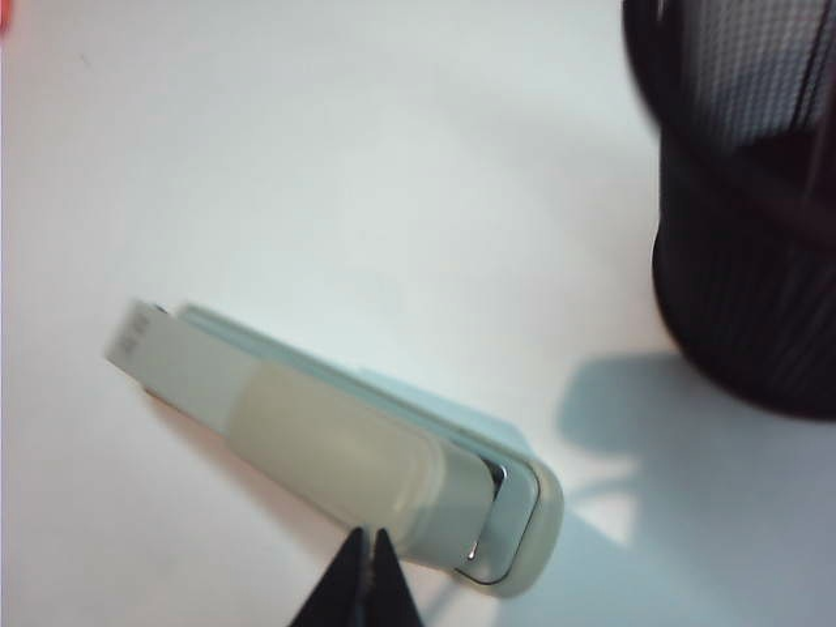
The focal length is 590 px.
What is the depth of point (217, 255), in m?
0.243
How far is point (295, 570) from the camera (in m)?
0.186
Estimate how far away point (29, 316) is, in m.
0.275
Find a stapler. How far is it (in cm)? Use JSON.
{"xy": [465, 506], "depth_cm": 12.2}
